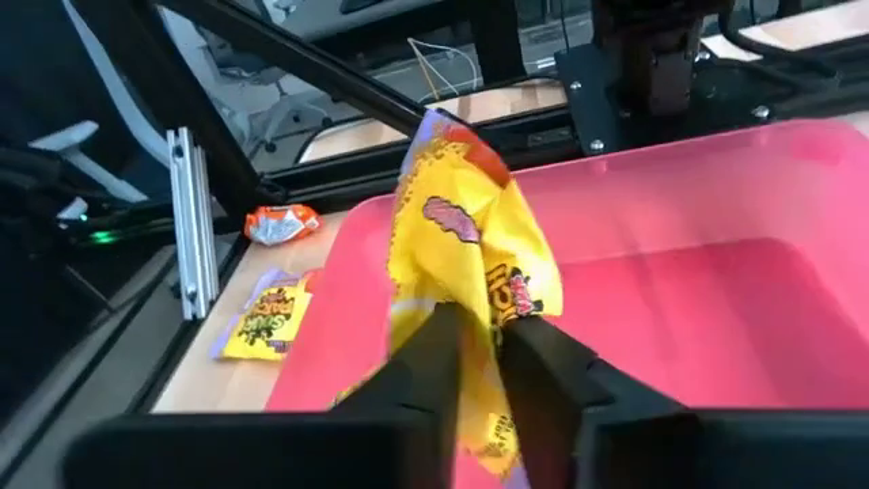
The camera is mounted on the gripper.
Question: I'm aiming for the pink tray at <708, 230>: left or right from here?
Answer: Right, that's it.

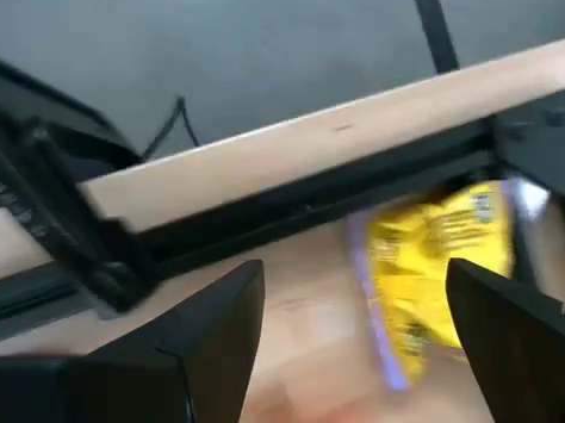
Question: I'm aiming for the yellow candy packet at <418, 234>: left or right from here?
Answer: Right, that's it.

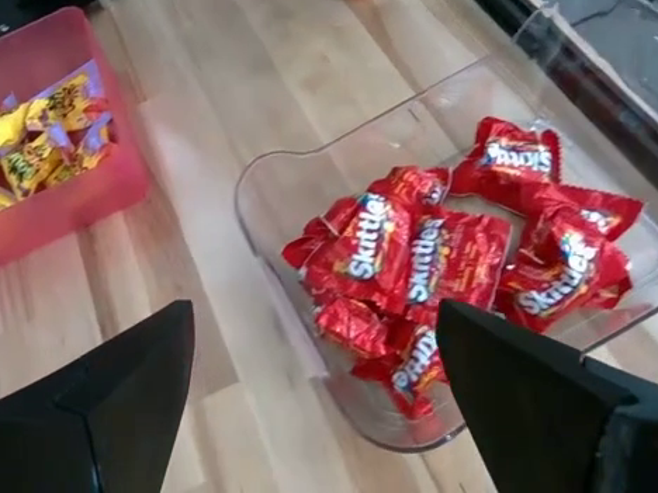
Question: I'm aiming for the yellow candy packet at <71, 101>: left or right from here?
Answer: Left, that's it.

